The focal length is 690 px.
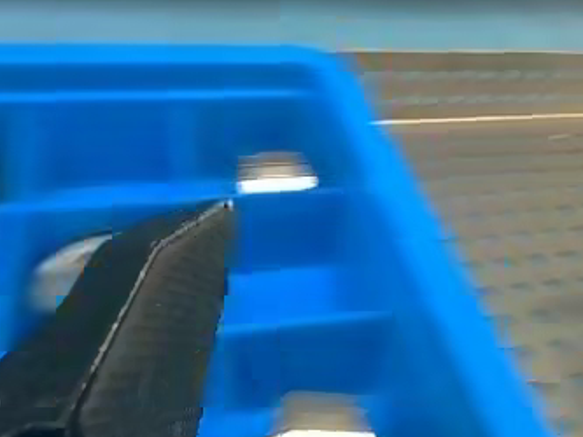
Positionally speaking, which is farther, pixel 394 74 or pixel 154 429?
pixel 394 74

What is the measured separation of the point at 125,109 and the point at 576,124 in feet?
0.800

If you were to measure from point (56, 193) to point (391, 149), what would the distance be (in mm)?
124

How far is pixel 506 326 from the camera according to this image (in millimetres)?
245

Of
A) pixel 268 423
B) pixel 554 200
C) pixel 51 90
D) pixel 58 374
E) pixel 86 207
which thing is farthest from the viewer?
pixel 554 200

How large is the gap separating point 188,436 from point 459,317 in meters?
0.106

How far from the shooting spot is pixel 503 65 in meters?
0.347

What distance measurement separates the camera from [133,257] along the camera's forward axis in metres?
0.081

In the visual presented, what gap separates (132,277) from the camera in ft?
0.254

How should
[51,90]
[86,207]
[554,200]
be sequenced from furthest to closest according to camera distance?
[554,200], [51,90], [86,207]

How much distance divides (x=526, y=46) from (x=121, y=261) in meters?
0.415

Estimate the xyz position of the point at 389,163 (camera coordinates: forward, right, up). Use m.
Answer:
(0.228, 0.033, 0.019)

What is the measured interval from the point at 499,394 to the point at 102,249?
0.111 meters

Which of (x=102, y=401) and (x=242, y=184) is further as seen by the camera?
(x=242, y=184)

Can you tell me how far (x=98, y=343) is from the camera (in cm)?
6.9

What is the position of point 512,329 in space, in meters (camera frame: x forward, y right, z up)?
(0.243, 0.080, -0.041)

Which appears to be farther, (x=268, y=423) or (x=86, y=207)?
(x=86, y=207)

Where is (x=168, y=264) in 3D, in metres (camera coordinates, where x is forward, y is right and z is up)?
(0.083, -0.014, -0.005)

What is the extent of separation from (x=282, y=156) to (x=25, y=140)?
9.1 centimetres

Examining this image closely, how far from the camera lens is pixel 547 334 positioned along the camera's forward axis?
24.3 centimetres

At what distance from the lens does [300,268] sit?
24.7 cm

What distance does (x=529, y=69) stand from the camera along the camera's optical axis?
351 mm

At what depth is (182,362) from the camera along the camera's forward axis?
0.282 ft
